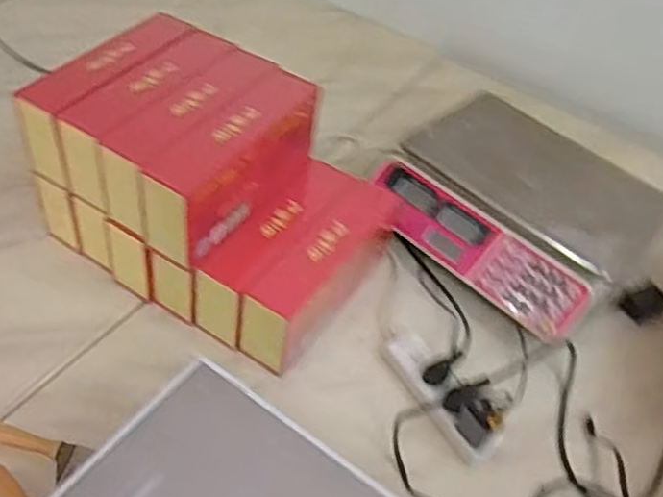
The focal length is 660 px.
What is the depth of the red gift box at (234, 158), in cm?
79.9
